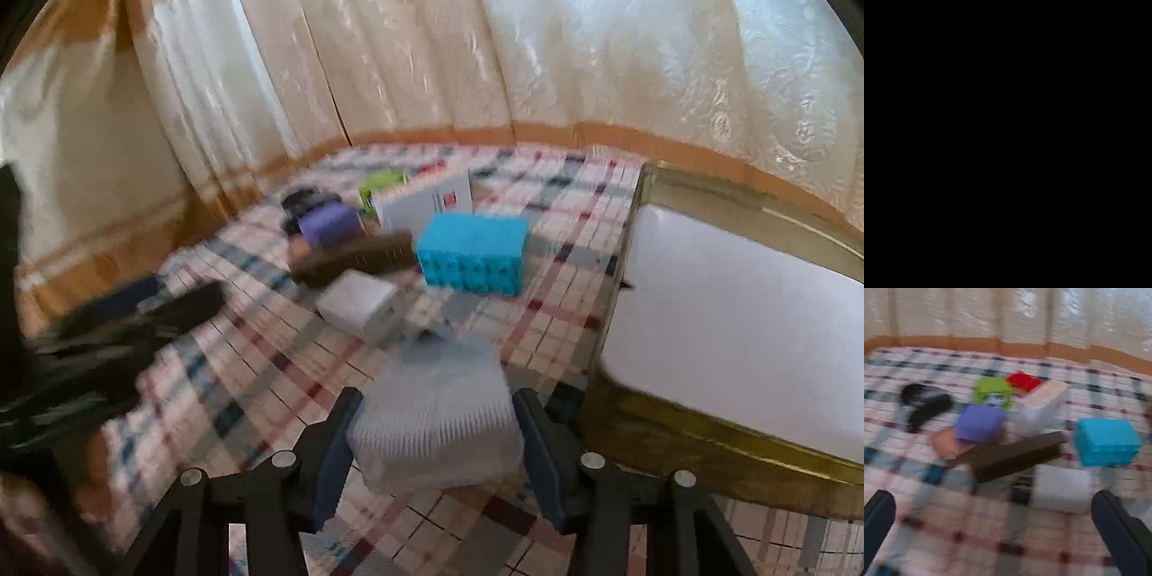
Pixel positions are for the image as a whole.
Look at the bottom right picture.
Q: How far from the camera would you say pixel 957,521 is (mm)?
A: 185 millimetres
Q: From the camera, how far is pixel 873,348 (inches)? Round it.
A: 18 inches
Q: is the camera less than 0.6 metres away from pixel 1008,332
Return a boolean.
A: true
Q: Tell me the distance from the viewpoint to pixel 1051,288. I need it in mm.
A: 344 millimetres
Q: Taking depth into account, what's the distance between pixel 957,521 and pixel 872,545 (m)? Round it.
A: 0.11 metres
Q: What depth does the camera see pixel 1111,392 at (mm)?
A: 360 millimetres
